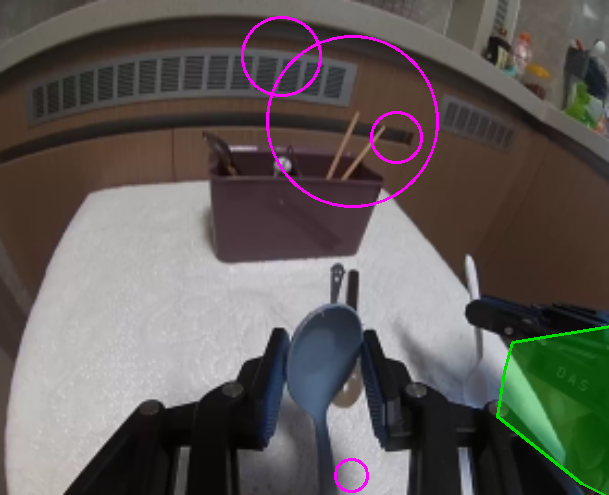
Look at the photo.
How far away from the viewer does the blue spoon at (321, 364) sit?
~11.5 centimetres

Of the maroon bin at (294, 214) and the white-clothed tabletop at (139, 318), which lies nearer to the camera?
The white-clothed tabletop

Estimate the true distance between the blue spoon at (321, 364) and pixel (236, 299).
~17.2 centimetres

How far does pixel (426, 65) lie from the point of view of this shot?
~40.3 centimetres

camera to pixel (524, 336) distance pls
~11.5 centimetres

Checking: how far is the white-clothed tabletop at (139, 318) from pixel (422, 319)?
~29.6 centimetres

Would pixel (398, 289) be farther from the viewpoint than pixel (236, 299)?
Yes

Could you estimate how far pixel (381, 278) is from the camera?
~32.8 centimetres

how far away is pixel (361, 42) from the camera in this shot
~36.2 centimetres

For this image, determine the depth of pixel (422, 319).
~28.5 centimetres

